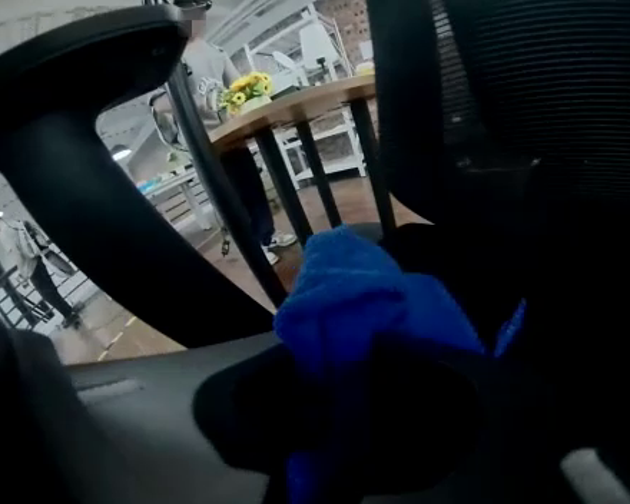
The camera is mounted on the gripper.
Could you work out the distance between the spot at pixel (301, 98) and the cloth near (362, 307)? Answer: 477 millimetres
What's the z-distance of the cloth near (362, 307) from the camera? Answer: 84 millimetres
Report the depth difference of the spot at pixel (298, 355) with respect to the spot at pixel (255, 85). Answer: -475 millimetres
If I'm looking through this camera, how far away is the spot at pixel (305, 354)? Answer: 84 millimetres
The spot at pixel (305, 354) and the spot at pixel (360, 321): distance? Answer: 25 millimetres
